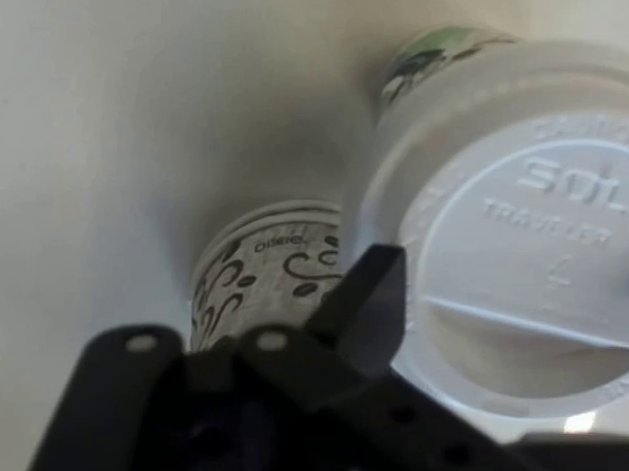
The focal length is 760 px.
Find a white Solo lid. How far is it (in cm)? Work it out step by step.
Location: (542, 179)
Opposite edges: (472, 408), (594, 44)
Apparent size = √((594 − 472)² + (408 − 44)²) = 384 px
Actual size ≈ 8.3 cm
Distance = focal length × actual size / apparent size = 760 × 8.3 / 384 = 16.4 cm
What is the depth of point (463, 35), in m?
0.245
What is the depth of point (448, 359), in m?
0.163
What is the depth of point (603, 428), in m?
0.341
